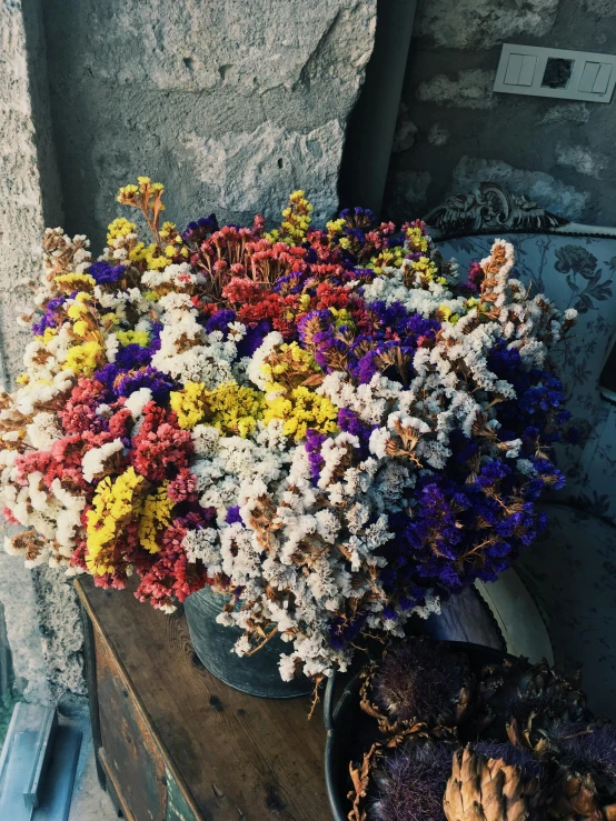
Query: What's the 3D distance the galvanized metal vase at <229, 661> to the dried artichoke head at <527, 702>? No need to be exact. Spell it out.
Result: Thirty-eight centimetres
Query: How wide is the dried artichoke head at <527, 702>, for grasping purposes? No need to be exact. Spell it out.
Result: Eleven centimetres
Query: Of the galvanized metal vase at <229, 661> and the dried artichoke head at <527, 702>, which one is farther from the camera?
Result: The galvanized metal vase
